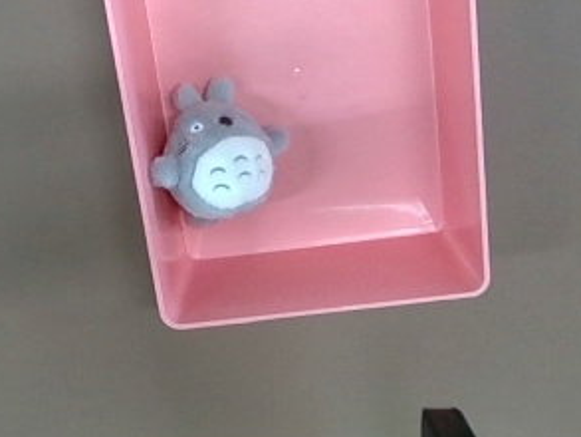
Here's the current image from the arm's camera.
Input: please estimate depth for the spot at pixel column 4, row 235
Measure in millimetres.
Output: About 648 millimeters from the camera.
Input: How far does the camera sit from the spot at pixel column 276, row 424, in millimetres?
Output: I'd estimate 725 millimeters.
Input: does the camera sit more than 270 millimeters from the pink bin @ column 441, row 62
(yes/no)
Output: yes
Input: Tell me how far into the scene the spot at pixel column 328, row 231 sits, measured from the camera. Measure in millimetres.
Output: 657 millimeters or so.
